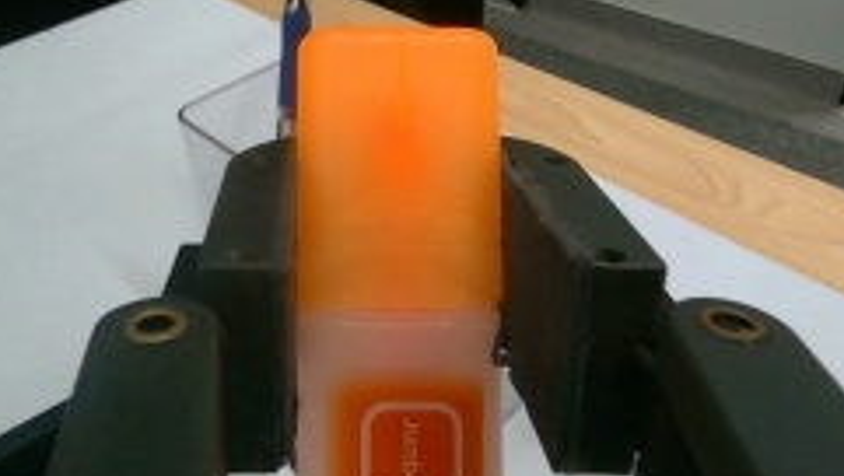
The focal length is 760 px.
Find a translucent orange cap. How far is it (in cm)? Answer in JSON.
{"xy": [397, 85], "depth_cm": 9.5}
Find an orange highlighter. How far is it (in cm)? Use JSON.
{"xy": [397, 271], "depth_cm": 9.1}
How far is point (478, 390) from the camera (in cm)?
9.0
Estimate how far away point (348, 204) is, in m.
0.092
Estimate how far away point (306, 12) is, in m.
0.300
